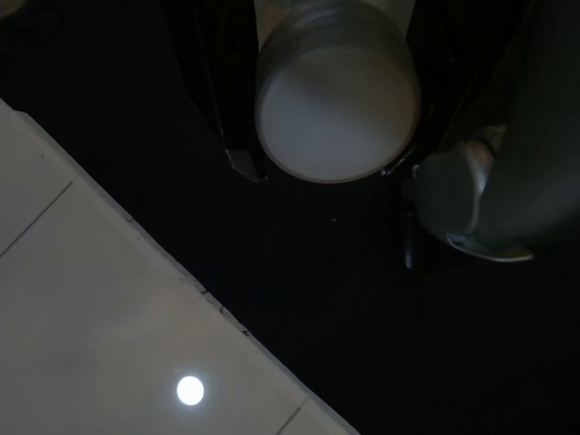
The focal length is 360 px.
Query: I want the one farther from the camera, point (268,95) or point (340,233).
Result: point (340,233)
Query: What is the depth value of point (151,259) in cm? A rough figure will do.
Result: 59
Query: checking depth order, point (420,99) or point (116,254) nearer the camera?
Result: point (420,99)
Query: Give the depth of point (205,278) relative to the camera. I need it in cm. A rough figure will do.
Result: 59
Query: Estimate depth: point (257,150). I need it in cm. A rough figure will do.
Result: 9
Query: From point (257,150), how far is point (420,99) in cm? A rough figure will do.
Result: 4
